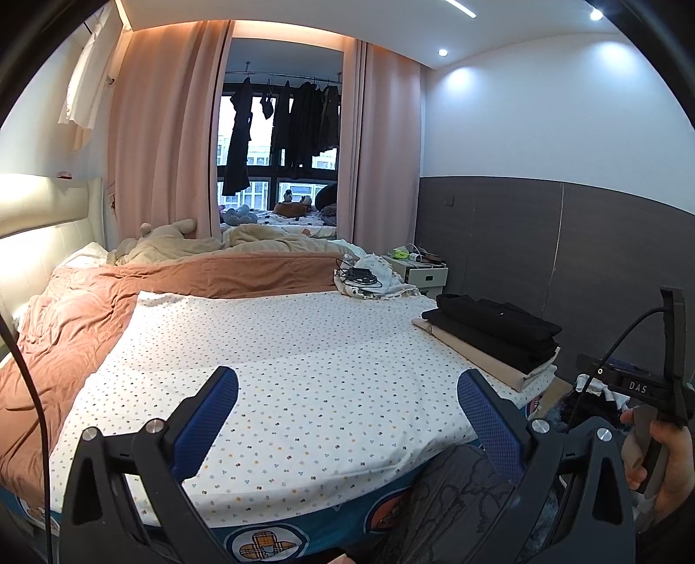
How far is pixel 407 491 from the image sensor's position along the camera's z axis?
43.1cm

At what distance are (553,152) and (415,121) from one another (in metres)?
1.301

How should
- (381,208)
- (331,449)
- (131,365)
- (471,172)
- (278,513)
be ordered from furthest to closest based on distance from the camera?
(381,208), (471,172), (131,365), (331,449), (278,513)

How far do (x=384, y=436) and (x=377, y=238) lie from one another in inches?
77.08

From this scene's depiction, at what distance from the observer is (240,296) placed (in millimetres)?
1116

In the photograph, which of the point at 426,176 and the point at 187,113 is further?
the point at 426,176

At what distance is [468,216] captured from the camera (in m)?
1.889

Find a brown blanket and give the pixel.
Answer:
(87, 321)

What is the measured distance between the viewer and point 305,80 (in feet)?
6.528

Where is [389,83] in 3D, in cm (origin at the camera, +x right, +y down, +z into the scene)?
(38.7, -180.3, 176.2)

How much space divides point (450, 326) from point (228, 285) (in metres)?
0.898

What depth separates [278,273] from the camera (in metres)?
1.230

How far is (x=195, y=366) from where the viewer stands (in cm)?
61.2

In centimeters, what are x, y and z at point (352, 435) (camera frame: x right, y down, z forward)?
(1.3, 24.8, 43.0)

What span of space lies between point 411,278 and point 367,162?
3.244ft

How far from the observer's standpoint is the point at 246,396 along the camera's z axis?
506mm

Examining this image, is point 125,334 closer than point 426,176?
Yes

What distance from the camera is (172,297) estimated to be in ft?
3.079
